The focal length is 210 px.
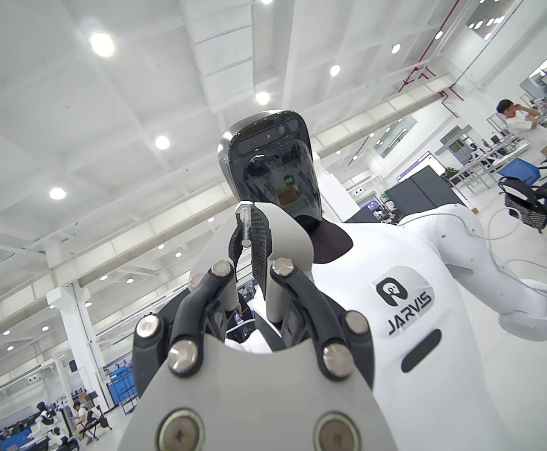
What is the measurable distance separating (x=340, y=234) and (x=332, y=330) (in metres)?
0.301

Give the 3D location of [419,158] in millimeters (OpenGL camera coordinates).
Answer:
(4350, 1708, -5432)

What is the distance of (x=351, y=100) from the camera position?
4546 millimetres

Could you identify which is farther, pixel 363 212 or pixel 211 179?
pixel 211 179

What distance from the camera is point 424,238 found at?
0.351m

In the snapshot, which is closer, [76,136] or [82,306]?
[76,136]

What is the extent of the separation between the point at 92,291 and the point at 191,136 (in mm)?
4371

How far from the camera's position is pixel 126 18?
1.989m

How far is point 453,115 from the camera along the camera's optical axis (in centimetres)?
472.6

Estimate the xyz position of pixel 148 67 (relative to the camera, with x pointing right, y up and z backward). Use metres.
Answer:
(-1.435, 1.920, -2.483)

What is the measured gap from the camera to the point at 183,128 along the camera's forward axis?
131.02 inches

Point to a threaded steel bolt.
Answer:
(246, 228)

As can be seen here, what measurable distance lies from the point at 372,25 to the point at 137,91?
3.930 m

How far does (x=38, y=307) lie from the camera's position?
4.022 m

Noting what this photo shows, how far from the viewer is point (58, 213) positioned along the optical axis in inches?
137.13

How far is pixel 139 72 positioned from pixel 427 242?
3400 millimetres

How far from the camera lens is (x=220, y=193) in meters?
4.299

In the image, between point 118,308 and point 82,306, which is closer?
point 82,306
